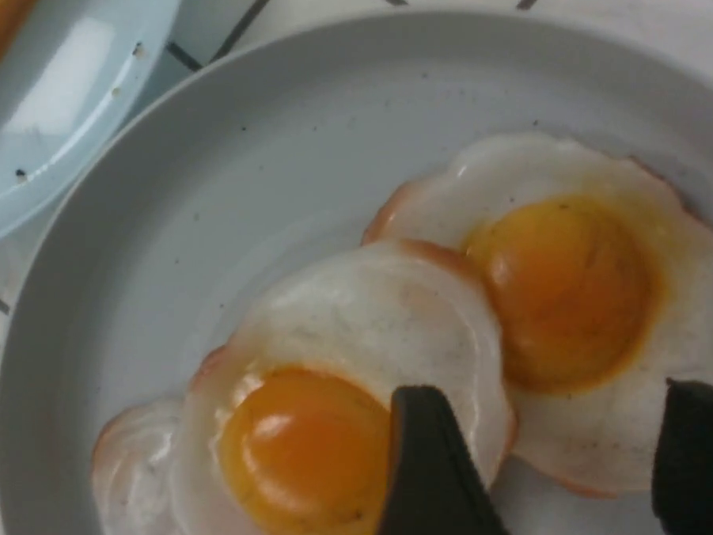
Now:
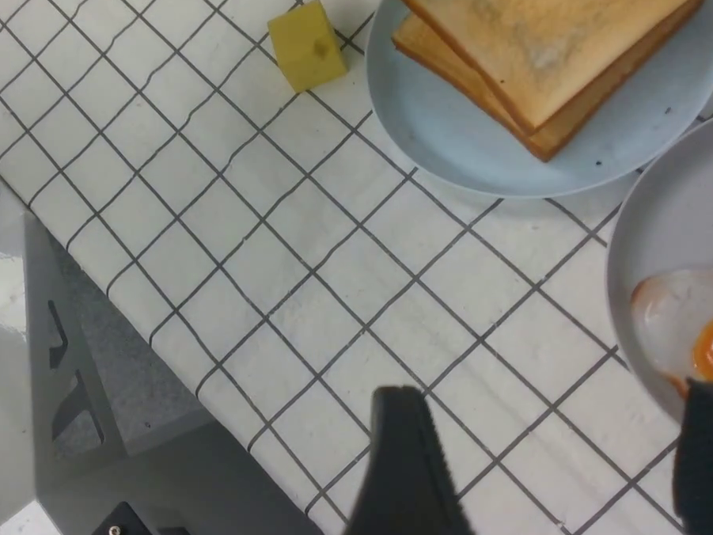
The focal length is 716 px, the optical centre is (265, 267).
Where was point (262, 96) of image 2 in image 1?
out of view
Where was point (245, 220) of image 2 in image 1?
out of view
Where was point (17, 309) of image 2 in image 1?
out of view
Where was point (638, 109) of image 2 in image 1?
[80, 43]
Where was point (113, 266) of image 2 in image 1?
out of view
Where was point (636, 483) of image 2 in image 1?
out of view
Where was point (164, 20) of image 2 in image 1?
out of view
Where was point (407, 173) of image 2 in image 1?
out of view
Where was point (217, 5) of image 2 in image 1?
out of view
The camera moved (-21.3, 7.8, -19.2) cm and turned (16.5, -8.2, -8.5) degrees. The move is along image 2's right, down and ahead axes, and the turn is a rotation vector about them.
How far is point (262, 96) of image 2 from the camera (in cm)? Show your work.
Match in image 1: out of view, so can't triangulate
Depth ≈ 47.2 cm
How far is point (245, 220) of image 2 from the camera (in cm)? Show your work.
Match in image 1: out of view, so can't triangulate
Depth ≈ 45.2 cm
